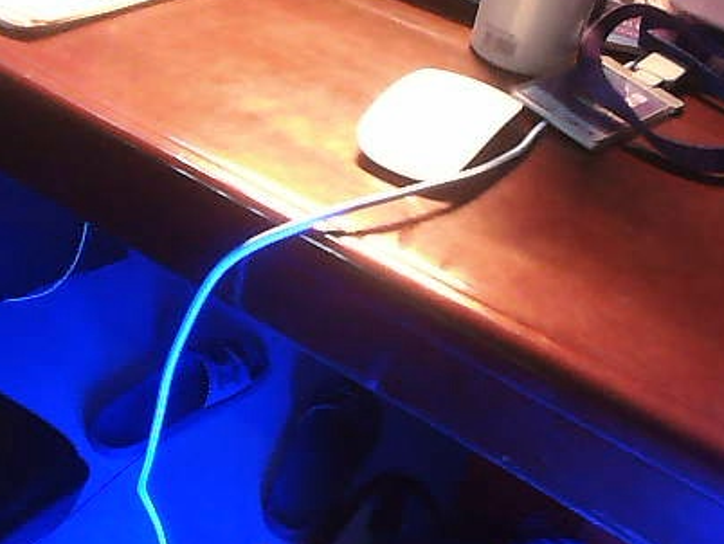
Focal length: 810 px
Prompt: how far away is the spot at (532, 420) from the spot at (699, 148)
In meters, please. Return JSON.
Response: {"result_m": 0.195}

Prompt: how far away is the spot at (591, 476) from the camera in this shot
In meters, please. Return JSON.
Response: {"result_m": 0.312}

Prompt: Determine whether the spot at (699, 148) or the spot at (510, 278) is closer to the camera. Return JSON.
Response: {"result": "spot at (510, 278)"}

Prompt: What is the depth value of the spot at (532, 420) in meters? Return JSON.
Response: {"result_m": 0.316}

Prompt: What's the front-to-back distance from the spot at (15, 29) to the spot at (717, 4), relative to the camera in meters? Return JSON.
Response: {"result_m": 0.114}

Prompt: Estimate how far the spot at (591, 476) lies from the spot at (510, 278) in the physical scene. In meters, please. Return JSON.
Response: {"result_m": 0.081}

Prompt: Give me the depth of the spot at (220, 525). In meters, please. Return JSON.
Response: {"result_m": 1.170}

